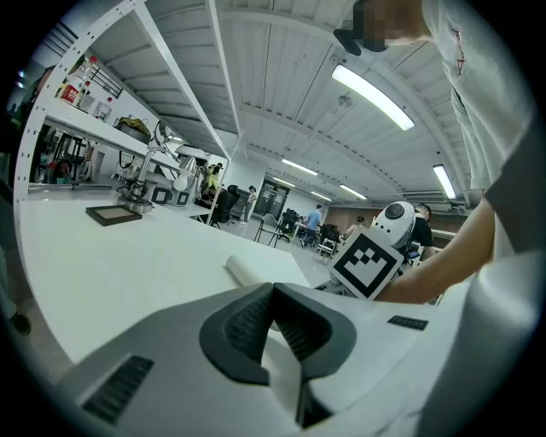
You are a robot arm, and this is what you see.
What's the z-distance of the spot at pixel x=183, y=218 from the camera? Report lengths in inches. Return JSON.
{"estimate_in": 20.7}
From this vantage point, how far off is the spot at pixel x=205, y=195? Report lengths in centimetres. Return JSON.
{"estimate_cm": 225.2}
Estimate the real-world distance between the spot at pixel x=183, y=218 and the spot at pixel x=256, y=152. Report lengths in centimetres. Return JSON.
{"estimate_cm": 416.0}
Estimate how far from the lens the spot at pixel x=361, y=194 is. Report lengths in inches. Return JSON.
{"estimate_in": 155.8}
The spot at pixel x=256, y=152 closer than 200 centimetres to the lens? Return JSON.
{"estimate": false}
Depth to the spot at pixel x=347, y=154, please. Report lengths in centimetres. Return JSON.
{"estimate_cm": 250.1}
